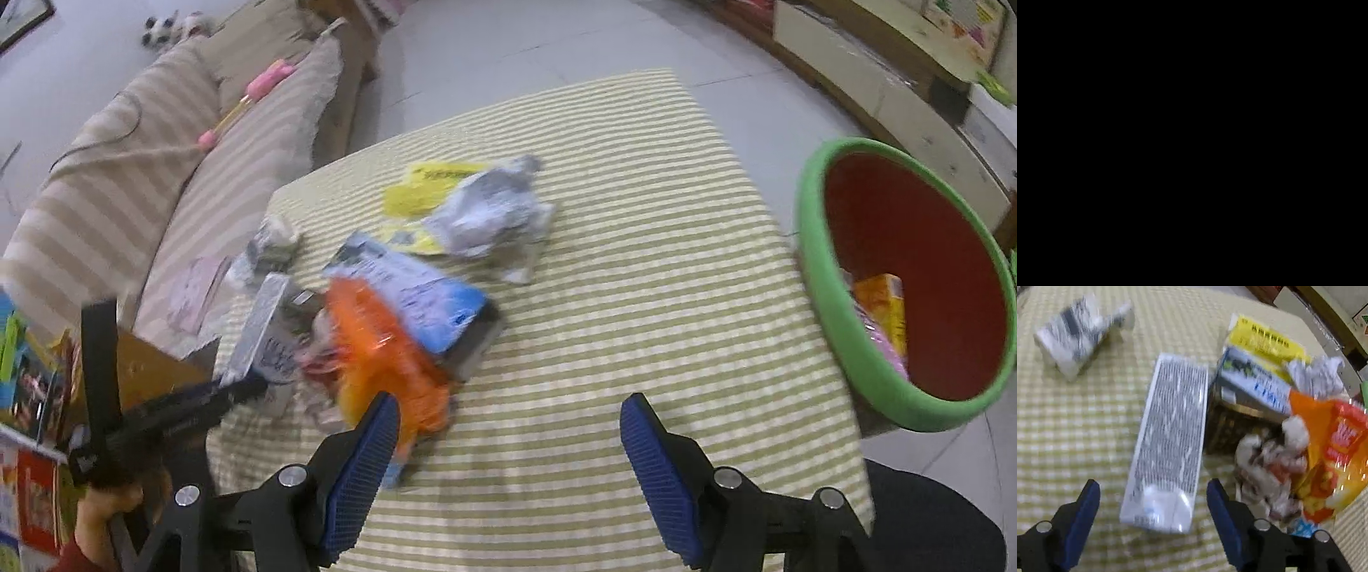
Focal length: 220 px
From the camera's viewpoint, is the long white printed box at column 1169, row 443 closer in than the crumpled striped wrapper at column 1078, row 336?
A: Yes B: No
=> A: Yes
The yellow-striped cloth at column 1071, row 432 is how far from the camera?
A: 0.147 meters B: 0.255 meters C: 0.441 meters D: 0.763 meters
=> A: 0.147 meters
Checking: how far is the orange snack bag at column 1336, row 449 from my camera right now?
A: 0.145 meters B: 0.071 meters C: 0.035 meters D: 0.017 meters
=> A: 0.145 meters
